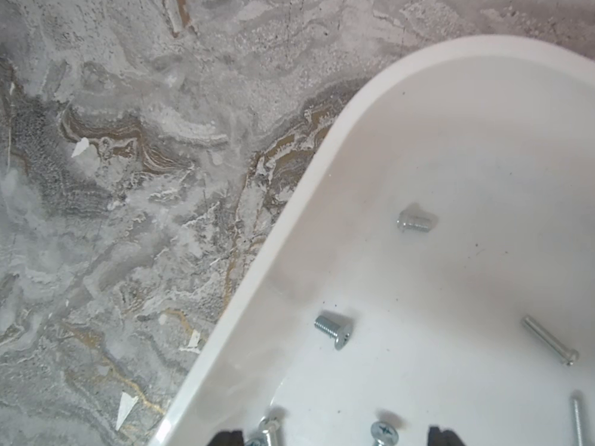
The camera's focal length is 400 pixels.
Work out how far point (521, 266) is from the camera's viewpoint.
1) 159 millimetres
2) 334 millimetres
1

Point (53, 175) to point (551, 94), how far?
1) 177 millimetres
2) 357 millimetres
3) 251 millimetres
3

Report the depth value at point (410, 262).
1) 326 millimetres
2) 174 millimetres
2

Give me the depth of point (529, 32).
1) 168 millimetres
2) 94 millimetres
1

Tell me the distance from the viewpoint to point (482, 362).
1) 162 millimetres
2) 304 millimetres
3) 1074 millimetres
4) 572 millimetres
1

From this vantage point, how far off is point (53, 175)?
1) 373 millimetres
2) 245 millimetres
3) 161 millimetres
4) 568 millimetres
2

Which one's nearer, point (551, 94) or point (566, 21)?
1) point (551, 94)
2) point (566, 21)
1

